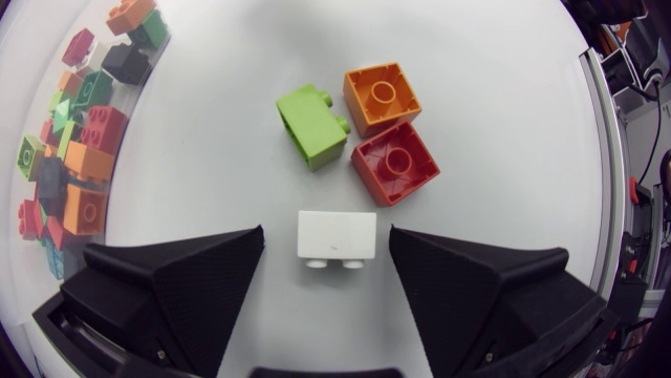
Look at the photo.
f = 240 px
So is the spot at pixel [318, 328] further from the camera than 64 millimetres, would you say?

yes

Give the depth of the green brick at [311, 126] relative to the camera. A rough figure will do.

roughly 100 millimetres

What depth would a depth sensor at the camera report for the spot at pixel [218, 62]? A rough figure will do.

roughly 142 millimetres

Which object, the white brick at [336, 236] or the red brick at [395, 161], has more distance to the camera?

the red brick

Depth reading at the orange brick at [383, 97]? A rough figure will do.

roughly 122 millimetres

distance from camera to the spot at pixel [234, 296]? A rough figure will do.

roughly 76 millimetres

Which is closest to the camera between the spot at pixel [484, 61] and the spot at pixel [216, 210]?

the spot at pixel [216, 210]

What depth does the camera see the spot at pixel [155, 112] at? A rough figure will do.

roughly 134 millimetres

